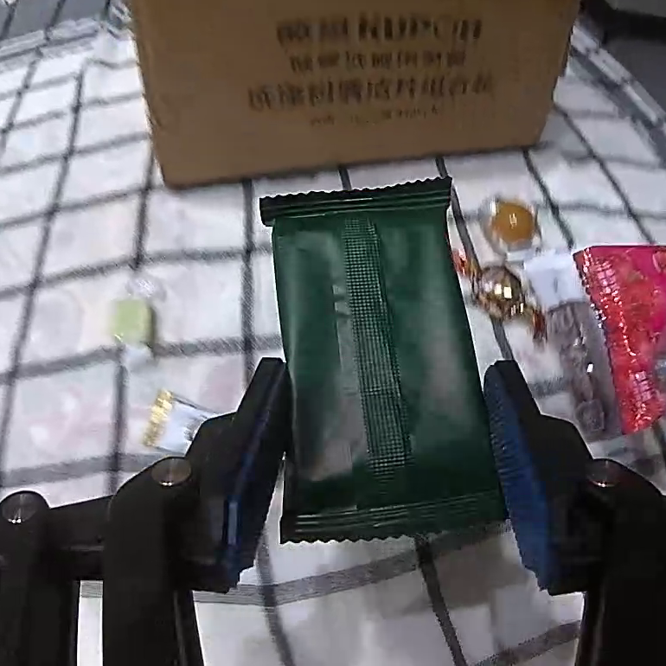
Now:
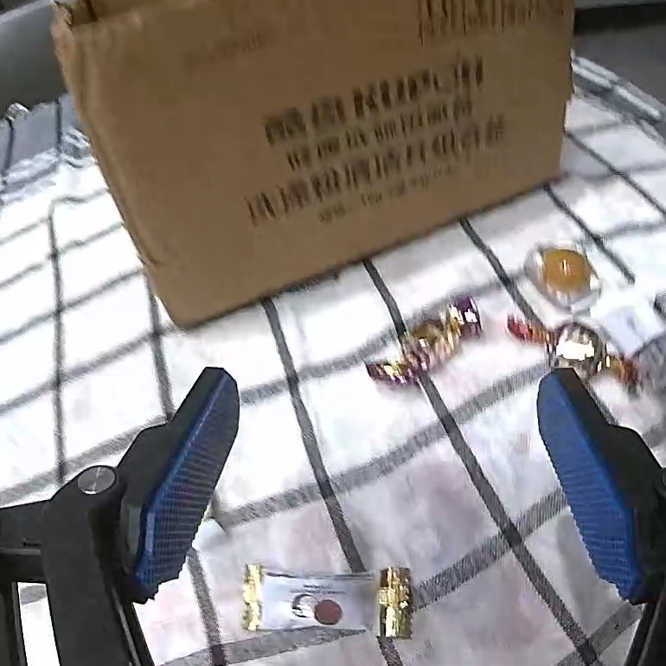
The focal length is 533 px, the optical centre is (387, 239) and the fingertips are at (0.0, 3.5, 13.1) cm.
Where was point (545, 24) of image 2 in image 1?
[547, 5]
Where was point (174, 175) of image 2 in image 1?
[192, 53]
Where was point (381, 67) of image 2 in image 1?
[389, 5]
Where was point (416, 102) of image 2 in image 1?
[414, 42]
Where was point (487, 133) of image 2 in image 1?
[474, 86]
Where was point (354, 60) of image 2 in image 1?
out of view
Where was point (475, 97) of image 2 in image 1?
[469, 51]
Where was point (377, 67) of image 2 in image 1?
[386, 4]
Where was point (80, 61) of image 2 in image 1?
out of view
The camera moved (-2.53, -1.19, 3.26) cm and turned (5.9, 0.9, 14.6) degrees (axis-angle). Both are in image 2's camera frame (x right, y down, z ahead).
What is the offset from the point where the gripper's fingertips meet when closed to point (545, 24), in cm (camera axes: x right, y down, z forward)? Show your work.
Same point in image 1: (547, 5)
Lens distortion: significant, but it mostly cancels in the depth
With the camera's turn undone = (547, 5) rotated by (-5.9, -0.9, -14.6) degrees = (477, 38)
Parallax in x = 477 - 545 = -68 px
Pixels from centre = 477 - 387 = 90 px
Depth = (focal length × move right - pixels from centre × move ahead) / parallax = (533 × (-2.53) - 90 × 3.26) / (-68) = (-1348.49 - 293.4) / (-68) = -1641.89 / (-68) = 24.1 cm
Right of the camera ≈ 7.9 cm
Down from the camera ≈ -10.7 cm
From the fingertips = (right, down, depth) - fingertips = (7.9, -10.7, 24.1) - (0.0, 3.5, 13.1) = (7.9, -14.2, 11.0) cm
Between the fingers? no
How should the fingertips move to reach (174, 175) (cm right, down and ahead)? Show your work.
Same point in image 1: (192, 53)
Lens distortion: too large to triangulate
Depth by eye ≈ 19.8 cm
Right of the camera ≈ -8.4 cm
Down from the camera ≈ -2.5 cm
From the fingertips = (right, down, depth) - fingertips = (-8.4, -2.5, 19.8) - (0.0, 3.5, 13.1) = (-8.4, -6.0, 6.7) cm
Between the fingers? no
